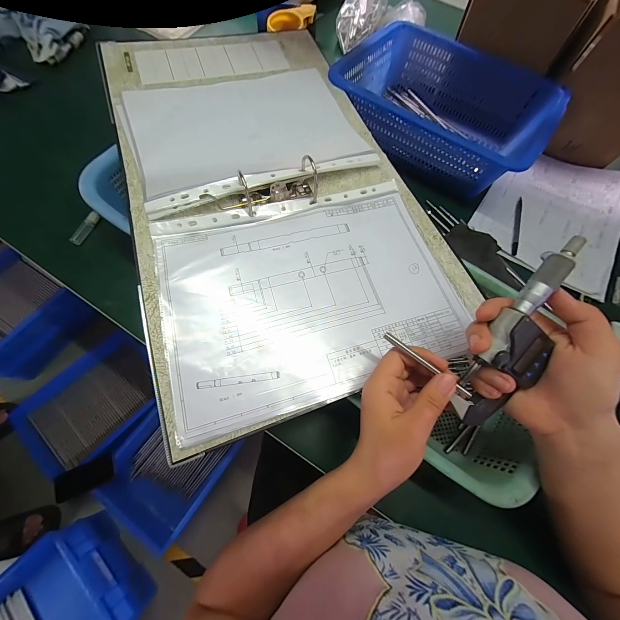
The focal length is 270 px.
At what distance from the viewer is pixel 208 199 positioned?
0.31 m

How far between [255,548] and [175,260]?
28.0 cm

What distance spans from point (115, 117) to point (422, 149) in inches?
18.15

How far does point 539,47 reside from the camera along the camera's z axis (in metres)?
0.44

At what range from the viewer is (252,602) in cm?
21.7

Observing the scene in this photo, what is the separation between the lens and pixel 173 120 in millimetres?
375

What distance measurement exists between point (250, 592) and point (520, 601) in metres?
0.20

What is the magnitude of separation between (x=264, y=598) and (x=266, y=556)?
0.03 meters

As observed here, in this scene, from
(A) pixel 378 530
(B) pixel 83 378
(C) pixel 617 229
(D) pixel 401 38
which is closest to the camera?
(A) pixel 378 530

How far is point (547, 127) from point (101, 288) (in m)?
0.70

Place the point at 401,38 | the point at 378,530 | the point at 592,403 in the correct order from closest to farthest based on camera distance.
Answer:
the point at 592,403, the point at 378,530, the point at 401,38

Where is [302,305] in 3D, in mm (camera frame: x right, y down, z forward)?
(-8, -5, 283)

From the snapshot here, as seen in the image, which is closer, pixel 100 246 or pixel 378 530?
pixel 378 530

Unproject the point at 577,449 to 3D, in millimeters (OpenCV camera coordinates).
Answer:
(197, 103, 198)

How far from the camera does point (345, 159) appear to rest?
0.35 meters

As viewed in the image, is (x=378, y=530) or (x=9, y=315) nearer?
(x=378, y=530)

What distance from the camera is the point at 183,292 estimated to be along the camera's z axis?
27.8 centimetres

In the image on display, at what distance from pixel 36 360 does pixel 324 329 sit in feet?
3.78

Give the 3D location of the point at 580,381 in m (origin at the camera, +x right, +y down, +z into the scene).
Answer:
(0.188, 0.049, 0.187)

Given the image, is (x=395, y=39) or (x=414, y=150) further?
(x=395, y=39)

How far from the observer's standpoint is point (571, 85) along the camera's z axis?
0.45 m

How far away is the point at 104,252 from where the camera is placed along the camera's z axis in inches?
16.19

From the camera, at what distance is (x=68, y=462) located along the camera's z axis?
822 mm
